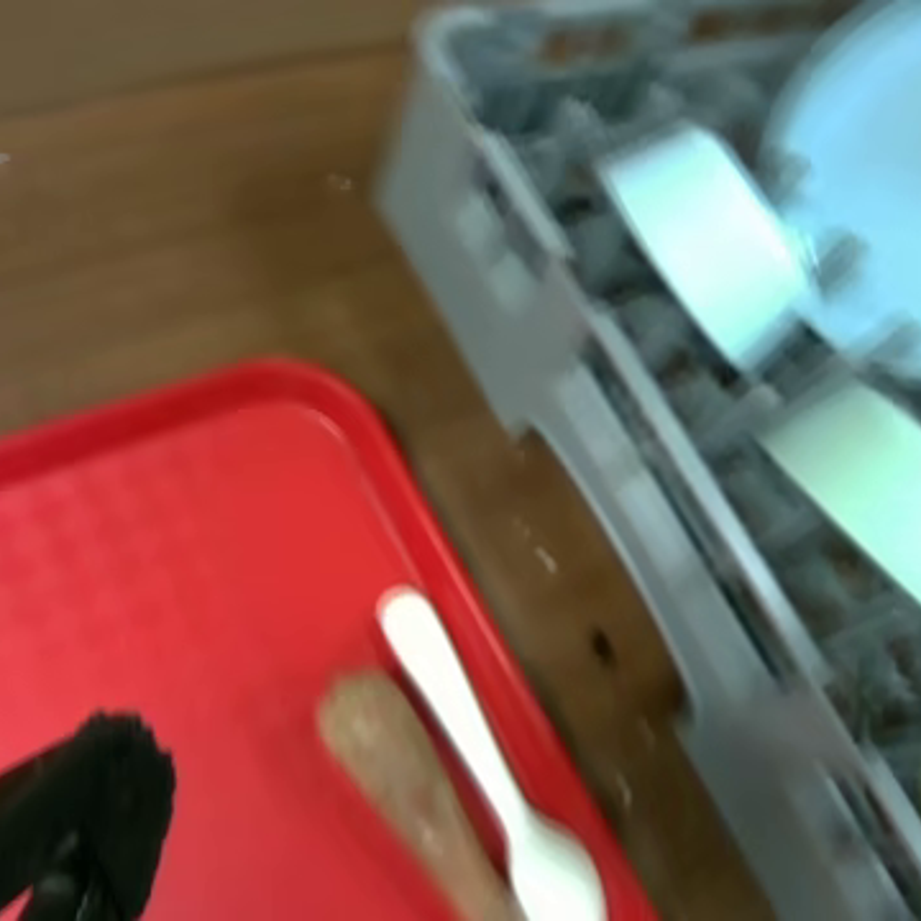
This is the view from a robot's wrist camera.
Determine the left-right offset of the long brown food stick from the fingertips. In m, please. No need to be exact. Answer in JSON. Use signs: + is right.
Answer: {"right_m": -0.07}
How far past the fingertips, in the pointing direction, is the white plastic spoon in m? No need to be exact. Answer in JSON.
Answer: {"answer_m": 0.15}
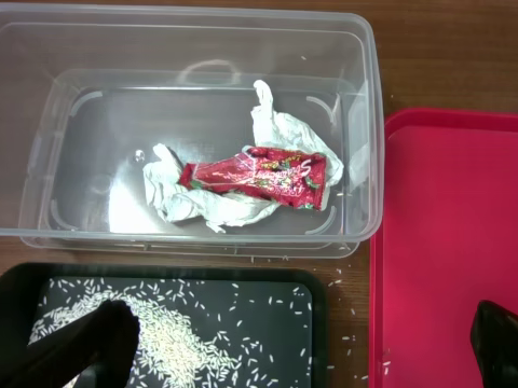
Determine the left-right offset of the black tray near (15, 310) from the fingertips. In m, please. No need to be exact. Answer in JSON. Count right as positive.
Answer: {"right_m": -0.25}
How far past the fingertips, in the pointing direction, is the black tray in m? No need to be exact. Answer in JSON.
Answer: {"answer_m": 0.15}
